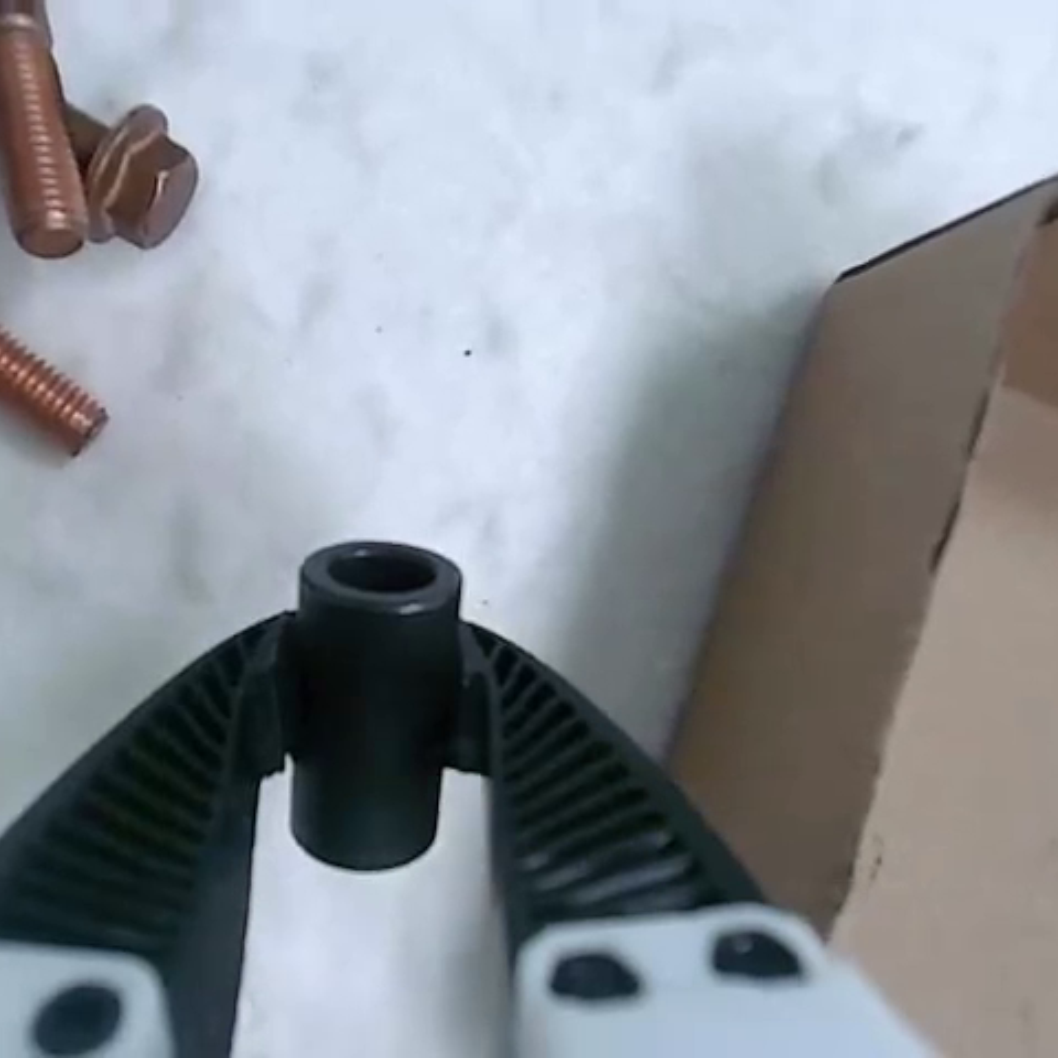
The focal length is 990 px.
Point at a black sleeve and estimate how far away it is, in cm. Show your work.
Pixel: (369, 728)
Opposite edges: (374, 543), (374, 869)
Size in pixels = 869 - 543 = 326 px
Physical size ≈ 4.2 cm
Distance = focal length × physical size / size in pixels = 990 × 4.2 / 326 = 12.8 cm
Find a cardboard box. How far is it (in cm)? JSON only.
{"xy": [940, 660], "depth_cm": 19.2}
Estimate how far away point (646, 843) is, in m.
0.093
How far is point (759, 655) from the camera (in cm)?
16.5
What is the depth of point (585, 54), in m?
0.182
